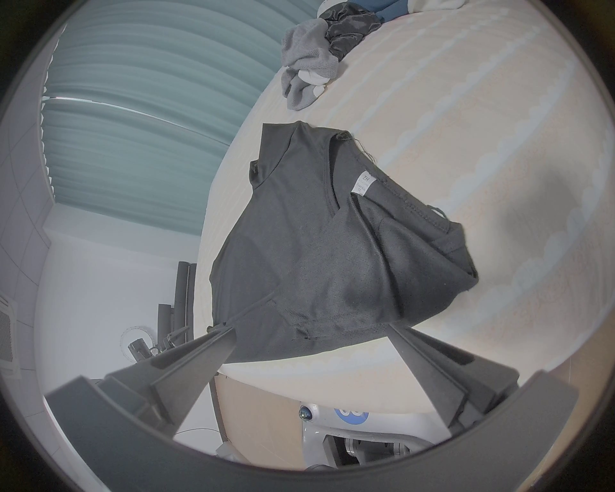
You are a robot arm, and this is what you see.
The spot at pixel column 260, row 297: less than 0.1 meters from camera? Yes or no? no
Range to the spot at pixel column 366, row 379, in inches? about 4.7 inches
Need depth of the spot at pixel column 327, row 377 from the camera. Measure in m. about 0.148 meters
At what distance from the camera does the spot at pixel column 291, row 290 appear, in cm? about 21.0 centimeters
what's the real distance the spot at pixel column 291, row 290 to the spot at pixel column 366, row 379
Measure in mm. about 132 millimeters
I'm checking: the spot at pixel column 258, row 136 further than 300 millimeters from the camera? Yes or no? yes
